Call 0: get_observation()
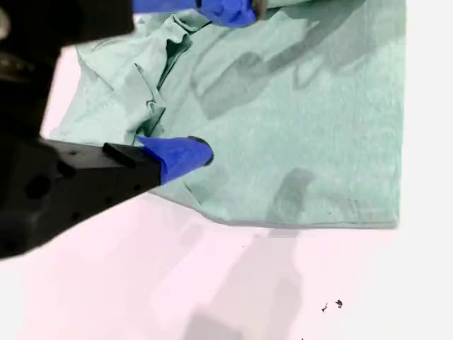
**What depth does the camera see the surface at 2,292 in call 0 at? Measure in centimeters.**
29.0

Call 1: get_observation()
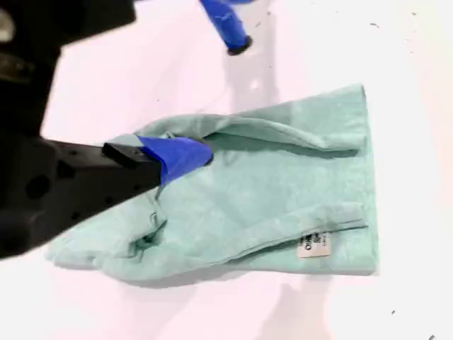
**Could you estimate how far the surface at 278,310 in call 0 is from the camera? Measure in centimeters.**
15.1

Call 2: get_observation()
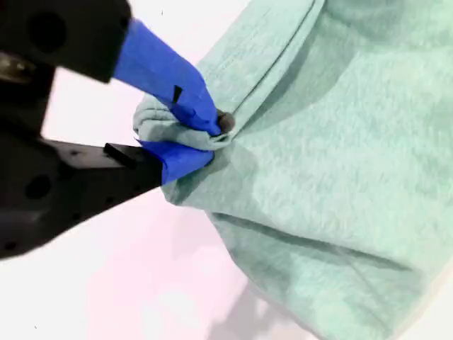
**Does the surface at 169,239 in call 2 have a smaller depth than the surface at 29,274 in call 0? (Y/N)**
Y.

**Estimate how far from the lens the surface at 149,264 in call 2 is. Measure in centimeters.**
24.5

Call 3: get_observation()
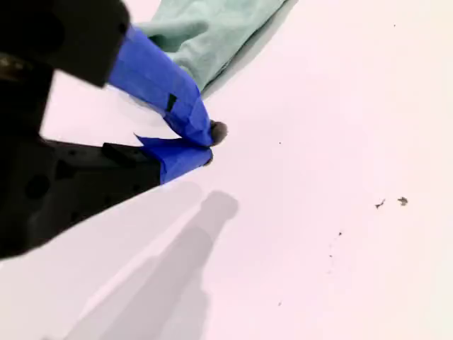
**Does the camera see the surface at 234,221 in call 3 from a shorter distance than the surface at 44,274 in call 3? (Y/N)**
Y.

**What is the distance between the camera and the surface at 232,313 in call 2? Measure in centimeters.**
18.4

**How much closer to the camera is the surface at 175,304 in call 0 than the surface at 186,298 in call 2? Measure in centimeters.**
2.9

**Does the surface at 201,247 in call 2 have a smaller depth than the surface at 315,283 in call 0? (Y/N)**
N.

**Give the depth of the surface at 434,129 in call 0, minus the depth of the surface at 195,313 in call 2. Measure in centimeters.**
-6.1

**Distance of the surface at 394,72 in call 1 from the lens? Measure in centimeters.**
19.3

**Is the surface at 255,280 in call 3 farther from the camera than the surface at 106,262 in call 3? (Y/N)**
N.

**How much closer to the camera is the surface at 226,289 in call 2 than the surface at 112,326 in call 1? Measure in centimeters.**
6.9

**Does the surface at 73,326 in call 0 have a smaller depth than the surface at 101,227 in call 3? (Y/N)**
N.

